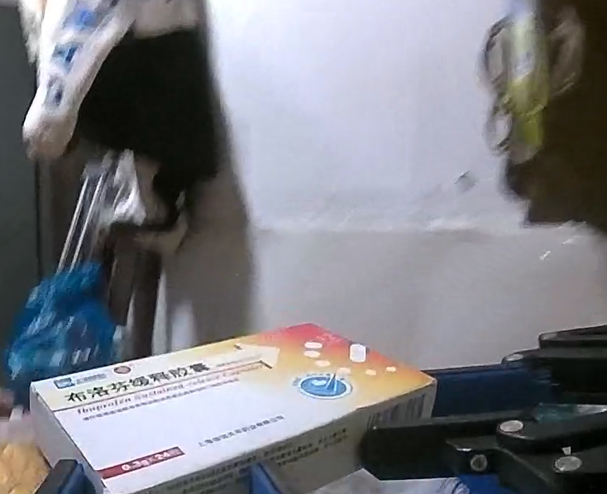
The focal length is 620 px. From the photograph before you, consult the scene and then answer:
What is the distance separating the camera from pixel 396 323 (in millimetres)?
1053

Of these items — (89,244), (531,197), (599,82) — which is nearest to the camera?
(599,82)

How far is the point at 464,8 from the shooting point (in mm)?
921

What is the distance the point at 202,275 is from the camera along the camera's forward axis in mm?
1502

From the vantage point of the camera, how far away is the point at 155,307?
167.9cm

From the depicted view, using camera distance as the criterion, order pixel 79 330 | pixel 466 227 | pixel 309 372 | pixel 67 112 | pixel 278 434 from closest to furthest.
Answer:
1. pixel 278 434
2. pixel 309 372
3. pixel 466 227
4. pixel 67 112
5. pixel 79 330

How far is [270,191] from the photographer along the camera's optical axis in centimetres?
130.0

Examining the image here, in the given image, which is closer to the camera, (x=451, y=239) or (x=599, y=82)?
(x=599, y=82)

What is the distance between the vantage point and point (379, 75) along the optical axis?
1063 mm

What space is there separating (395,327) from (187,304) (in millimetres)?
686

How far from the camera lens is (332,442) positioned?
16.7cm

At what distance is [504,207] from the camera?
890 mm

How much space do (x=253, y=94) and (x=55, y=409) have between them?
1.24 metres

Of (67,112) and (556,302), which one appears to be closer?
(556,302)

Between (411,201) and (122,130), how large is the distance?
0.62m

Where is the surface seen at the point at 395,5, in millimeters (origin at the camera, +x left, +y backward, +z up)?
(-177, -1025, 425)

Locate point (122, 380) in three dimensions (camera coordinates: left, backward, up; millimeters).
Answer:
(54, -176, -40)

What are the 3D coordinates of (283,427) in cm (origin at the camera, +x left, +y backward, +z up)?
(0.5, -16.0, -4.8)

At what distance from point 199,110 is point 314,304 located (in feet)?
1.76

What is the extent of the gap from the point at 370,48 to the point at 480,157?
30.3cm

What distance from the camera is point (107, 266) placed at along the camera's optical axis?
1786 millimetres

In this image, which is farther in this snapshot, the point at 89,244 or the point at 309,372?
the point at 89,244

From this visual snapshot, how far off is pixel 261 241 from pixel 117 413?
1171mm
